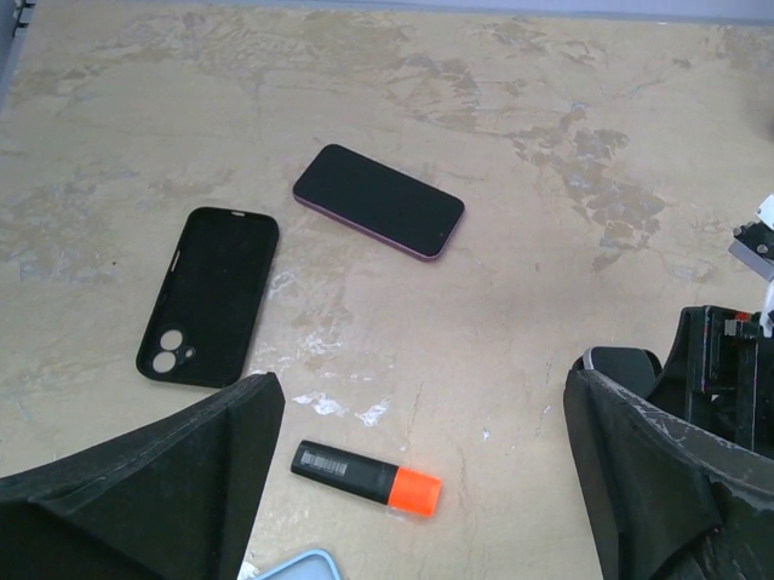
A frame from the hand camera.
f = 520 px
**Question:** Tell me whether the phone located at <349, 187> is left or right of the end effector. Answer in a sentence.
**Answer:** The lateral correction needed for the phone located at <349, 187> is to the left.

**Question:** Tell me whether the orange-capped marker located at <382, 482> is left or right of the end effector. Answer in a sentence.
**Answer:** The lateral correction needed for the orange-capped marker located at <382, 482> is to the left.

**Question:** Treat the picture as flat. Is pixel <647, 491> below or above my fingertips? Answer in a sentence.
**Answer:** In the picture, pixel <647, 491> is below the fingertips.

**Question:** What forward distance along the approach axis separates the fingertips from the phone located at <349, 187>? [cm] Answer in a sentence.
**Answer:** Measured along the approach axis, the fingertips are short of the phone located at <349, 187> by 30.7cm.

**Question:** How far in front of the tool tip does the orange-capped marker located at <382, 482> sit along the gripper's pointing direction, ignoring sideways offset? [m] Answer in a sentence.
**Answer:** The approach depth from the fingertips to the orange-capped marker located at <382, 482> is about 0.066m.

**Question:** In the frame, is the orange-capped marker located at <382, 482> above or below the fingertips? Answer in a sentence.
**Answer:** In the frame, the orange-capped marker located at <382, 482> is below the fingertips.

